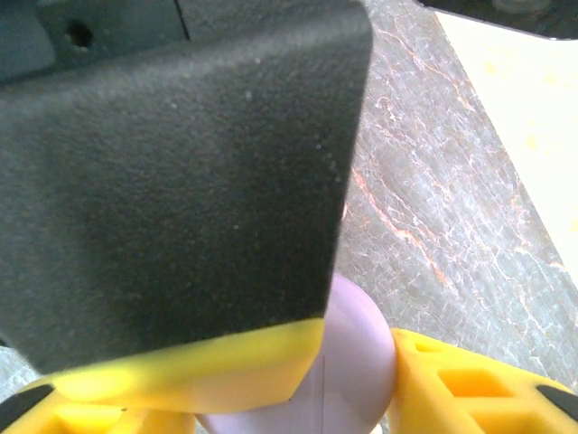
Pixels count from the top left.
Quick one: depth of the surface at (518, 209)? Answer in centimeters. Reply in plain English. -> Estimated at 50.6 centimeters.
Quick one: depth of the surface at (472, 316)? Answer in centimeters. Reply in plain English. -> Estimated at 39.2 centimeters.
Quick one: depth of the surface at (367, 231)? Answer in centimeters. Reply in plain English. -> Estimated at 37.3 centimeters.
